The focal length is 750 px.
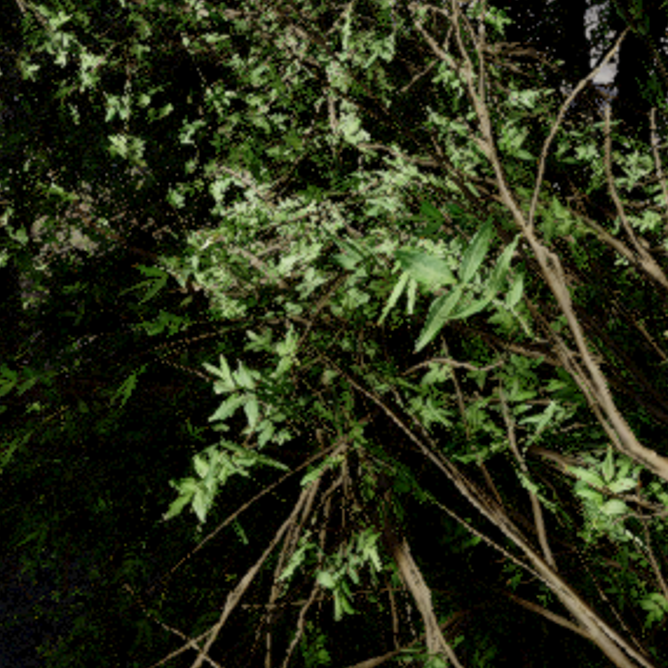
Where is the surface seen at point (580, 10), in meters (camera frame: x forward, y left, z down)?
(4.86, -1.75, -2.30)

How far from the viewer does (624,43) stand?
17.8 ft

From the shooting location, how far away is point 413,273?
2.80 feet

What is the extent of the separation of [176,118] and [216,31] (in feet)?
1.52

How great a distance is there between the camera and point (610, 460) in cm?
134

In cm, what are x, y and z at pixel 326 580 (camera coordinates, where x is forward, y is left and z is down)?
(115, 0, 34)

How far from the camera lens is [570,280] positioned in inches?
107

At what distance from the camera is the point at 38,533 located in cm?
142

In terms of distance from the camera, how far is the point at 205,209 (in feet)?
11.9

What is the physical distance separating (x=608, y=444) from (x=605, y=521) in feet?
0.44

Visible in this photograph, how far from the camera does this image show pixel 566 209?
1.23 metres

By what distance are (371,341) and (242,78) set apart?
226 cm

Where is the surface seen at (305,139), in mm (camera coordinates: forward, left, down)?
(3341, 114, -884)

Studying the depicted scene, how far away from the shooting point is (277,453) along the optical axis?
5.28 feet

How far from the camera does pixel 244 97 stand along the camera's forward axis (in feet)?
11.2
